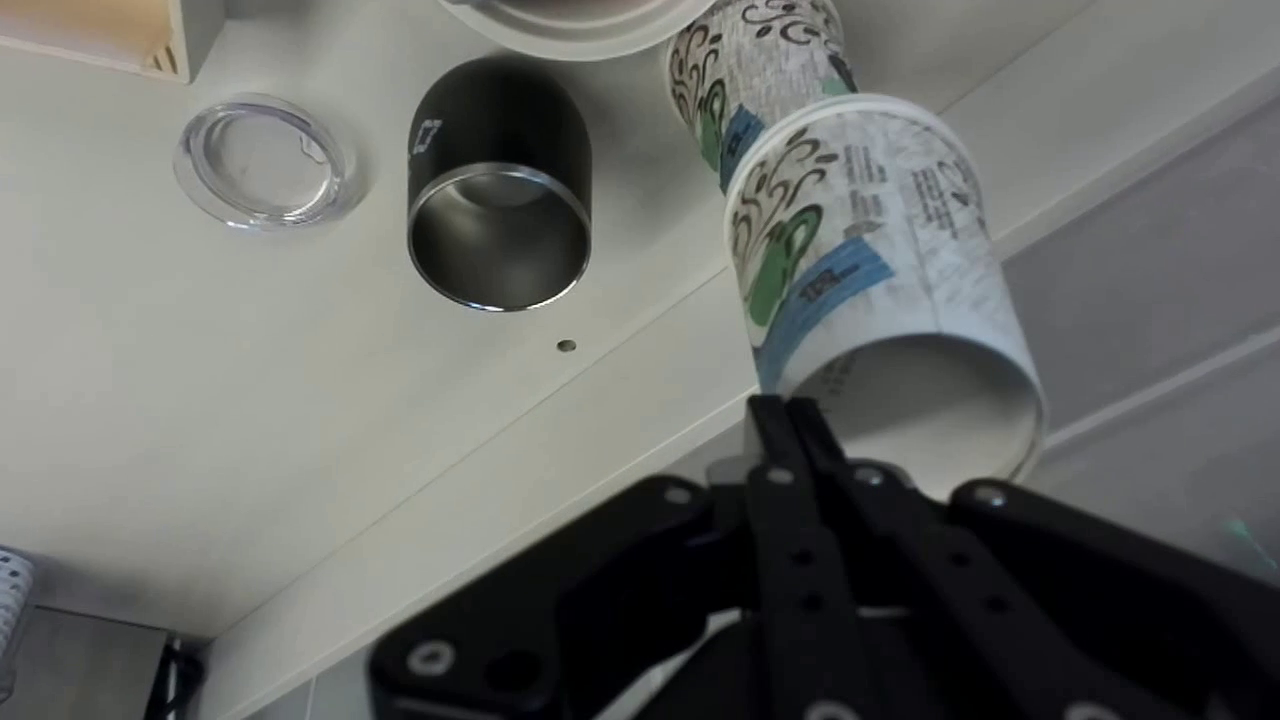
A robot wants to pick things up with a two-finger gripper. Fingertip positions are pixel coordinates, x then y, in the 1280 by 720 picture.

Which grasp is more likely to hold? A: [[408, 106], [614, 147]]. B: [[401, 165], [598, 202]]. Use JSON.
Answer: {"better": "B", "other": "slips"}

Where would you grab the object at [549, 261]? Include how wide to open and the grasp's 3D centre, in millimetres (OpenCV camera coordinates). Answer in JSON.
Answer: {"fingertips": [[404, 175], [592, 179]], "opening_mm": 90, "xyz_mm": [-70, -91, 359]}

